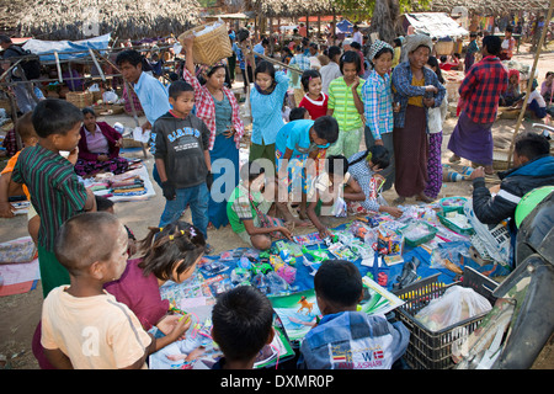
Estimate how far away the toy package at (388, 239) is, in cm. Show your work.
Edges: (384, 227), (384, 255)
Real span ≈ 24.2 cm
Span in the image = 255 - 227 = 28 px
Focal length ≈ 380 px
Distance = focal length * real span / span in the image = 380 * 24.2 / 28 = 328.4 cm
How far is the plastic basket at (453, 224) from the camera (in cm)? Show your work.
Edges: (437, 213), (473, 229)
Real span ≈ 37.9 cm
Span in the image = sqrt((473 - 437)^2 + (229 - 213)^2) = 39 px
Distance = focal length * real span / span in the image = 380 * 37.9 / 39 = 369.3 cm
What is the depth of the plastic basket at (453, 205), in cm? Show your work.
Edges: (439, 200), (467, 200)
Real span ≈ 29.3 cm
Span in the image = 467 - 439 = 28 px
Distance = focal length * real span / span in the image = 380 * 29.3 / 28 = 397.6 cm
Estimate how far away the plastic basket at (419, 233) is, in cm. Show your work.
Edges: (402, 231), (437, 231)
Real span ≈ 32.1 cm
Span in the image = 437 - 402 = 35 px
Distance = focal length * real span / span in the image = 380 * 32.1 / 35 = 348.5 cm
